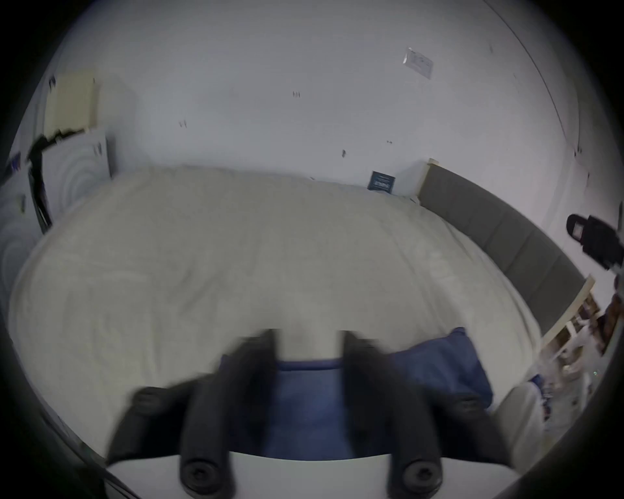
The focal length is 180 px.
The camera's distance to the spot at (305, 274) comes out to 37.6 cm.
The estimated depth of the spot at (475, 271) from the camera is 52.4 cm.
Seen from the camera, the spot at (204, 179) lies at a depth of 69.2 cm.
